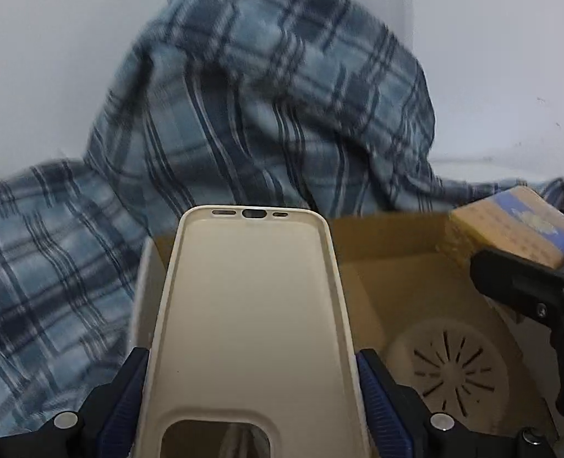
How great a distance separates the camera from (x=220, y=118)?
18.2 centimetres

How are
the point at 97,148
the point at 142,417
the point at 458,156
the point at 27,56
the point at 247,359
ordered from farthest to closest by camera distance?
the point at 458,156, the point at 27,56, the point at 97,148, the point at 247,359, the point at 142,417

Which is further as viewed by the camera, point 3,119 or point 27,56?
point 3,119

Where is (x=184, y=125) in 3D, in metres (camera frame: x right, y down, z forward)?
(-0.052, -0.058, 0.174)

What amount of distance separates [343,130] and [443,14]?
0.275 metres

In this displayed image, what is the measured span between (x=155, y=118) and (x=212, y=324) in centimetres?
11.4

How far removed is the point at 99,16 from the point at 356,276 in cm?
32.7

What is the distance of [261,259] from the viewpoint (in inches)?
5.74

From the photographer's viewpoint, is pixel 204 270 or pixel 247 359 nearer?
pixel 247 359

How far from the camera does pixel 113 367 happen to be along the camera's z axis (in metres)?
0.148

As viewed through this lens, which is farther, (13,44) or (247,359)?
(13,44)

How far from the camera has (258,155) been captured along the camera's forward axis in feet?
0.681

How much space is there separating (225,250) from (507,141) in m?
0.511

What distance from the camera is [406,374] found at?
0.154m

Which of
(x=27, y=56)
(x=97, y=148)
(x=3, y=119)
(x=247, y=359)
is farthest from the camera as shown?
(x=3, y=119)

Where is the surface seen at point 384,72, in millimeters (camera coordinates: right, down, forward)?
(67, -102, 195)

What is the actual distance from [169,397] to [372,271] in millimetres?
176

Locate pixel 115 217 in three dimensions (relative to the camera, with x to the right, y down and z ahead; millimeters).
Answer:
(-129, -11, 241)

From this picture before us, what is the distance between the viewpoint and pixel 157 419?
89 millimetres

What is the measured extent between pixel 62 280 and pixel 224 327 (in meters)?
0.139

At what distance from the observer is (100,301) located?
0.676 ft

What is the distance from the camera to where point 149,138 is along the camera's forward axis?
17.4 cm

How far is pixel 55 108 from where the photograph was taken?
0.918 feet
